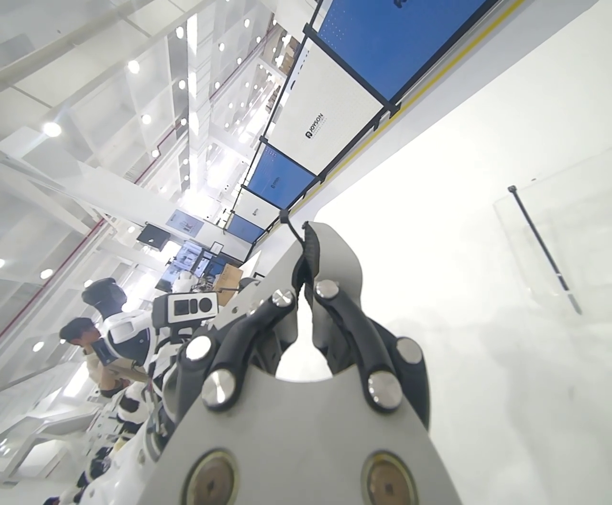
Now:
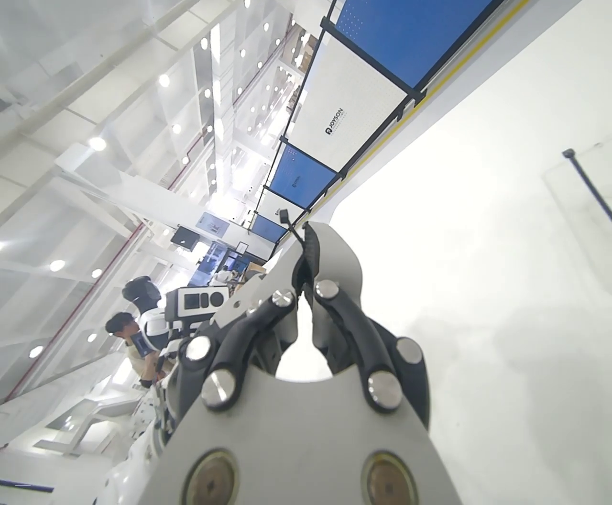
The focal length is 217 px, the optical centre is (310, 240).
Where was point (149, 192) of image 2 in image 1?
[113, 185]
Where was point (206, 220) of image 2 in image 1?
[178, 218]
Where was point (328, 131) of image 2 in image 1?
[308, 134]
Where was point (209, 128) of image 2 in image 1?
[183, 121]
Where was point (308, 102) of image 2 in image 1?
[289, 104]
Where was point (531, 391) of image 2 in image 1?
[481, 379]
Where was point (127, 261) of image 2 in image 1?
[85, 260]
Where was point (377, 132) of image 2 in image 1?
[354, 139]
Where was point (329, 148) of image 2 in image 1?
[309, 152]
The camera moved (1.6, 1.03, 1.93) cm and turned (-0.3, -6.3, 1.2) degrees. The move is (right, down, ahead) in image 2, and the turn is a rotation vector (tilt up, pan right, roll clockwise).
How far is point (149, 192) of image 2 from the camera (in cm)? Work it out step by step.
Same point in image 1: (113, 185)
Lens distortion: too large to triangulate
Depth by eye ~ 426.4 cm
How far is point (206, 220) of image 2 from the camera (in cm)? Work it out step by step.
Same point in image 1: (178, 218)
Lens distortion: small
Corrected for the turn = (178, 218) rotated by (0.3, 6.3, -1.2) degrees = (208, 221)
Parallax in x = 208 - 206 = 2 px, too small to triangulate
Depth by eye ~ 460.6 cm
